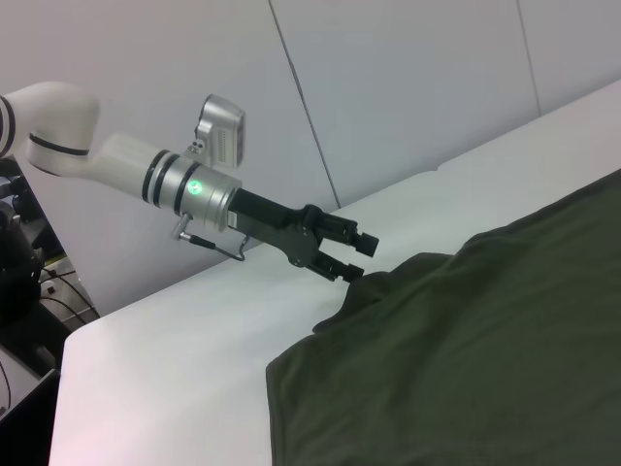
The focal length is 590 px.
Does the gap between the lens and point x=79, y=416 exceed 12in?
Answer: yes
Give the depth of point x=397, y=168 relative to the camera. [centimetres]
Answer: 95.9cm
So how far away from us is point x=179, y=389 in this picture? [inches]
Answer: 22.9in
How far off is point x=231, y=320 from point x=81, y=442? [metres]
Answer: 0.201m
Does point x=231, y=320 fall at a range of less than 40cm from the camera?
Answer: no
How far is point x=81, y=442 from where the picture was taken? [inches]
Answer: 21.8in
